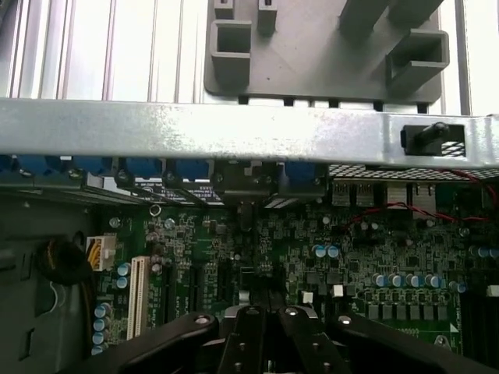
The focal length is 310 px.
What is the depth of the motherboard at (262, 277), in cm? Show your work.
Real size: about 28.0 cm
Edges: (98, 277), (467, 278)
Apparent size = sqrt((467 - 98)^2 + (278 - 277)^2) = 369 px
Depth = focal length * real size / apparent size = 310 * 28.0 / 369 = 23.5 cm
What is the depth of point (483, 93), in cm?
27.3
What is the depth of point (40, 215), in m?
0.173
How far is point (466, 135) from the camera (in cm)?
9.2
